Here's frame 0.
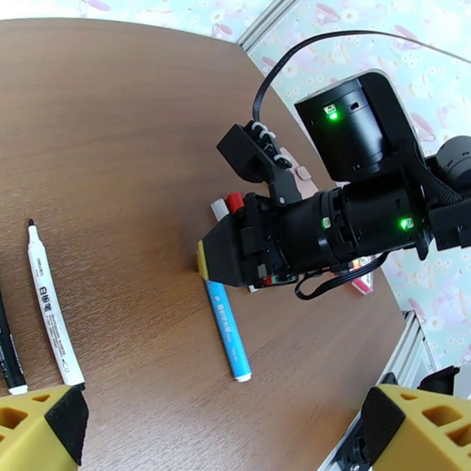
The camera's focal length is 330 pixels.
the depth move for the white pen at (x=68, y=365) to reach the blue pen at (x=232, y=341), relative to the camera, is farther
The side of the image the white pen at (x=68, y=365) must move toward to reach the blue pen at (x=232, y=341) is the right.
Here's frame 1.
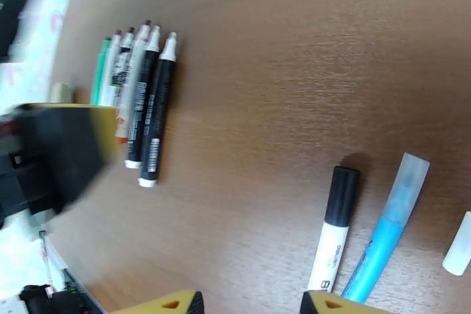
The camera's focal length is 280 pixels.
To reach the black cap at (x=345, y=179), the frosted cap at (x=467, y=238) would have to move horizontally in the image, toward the left.
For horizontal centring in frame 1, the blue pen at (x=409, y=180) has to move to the left.
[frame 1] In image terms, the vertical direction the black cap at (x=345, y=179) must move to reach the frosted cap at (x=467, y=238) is down.
